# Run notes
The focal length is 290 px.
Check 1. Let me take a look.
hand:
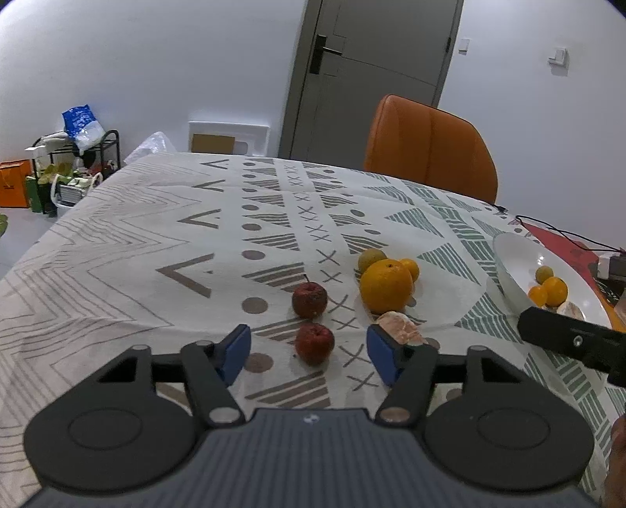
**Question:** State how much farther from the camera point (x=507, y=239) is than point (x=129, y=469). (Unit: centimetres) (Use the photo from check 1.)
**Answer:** 27.7

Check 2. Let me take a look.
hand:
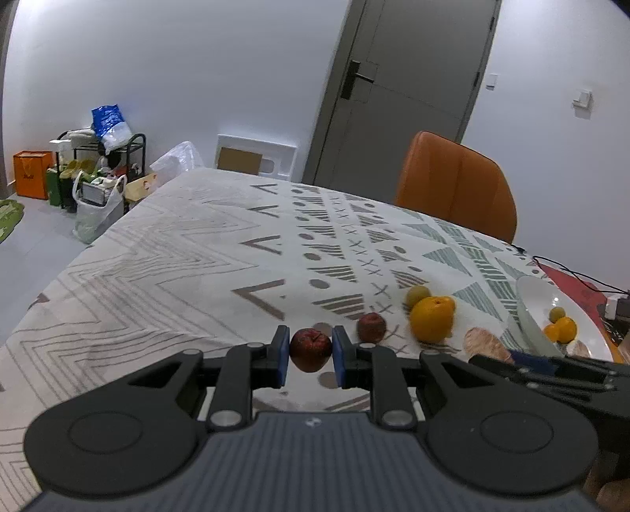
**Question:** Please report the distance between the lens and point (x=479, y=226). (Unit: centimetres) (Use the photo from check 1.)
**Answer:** 41.3

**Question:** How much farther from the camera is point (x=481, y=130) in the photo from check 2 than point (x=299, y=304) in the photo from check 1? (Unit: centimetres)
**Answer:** 118.8

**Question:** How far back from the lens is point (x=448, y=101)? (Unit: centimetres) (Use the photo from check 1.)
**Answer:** 140.5

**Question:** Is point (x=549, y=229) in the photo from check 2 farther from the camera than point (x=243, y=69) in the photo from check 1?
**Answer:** Nope.

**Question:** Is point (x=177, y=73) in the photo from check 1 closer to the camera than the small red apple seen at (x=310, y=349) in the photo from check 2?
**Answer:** Nope.

